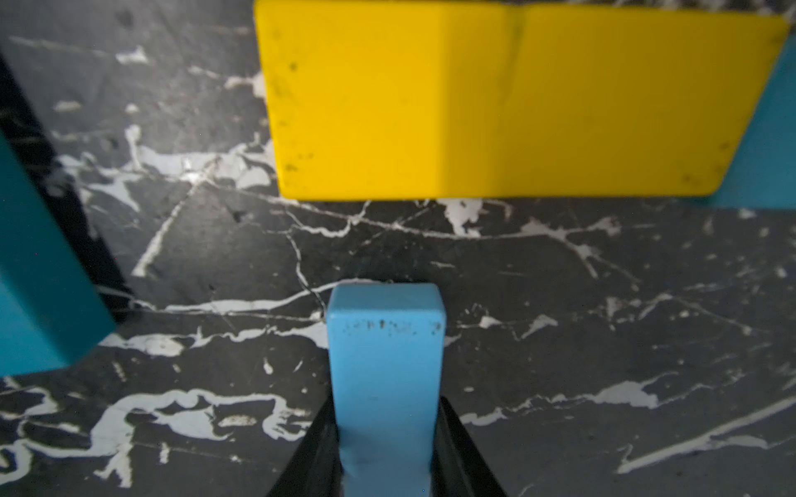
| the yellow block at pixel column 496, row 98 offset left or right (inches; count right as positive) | +0.7 |
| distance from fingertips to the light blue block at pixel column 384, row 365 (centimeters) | 3.6 |
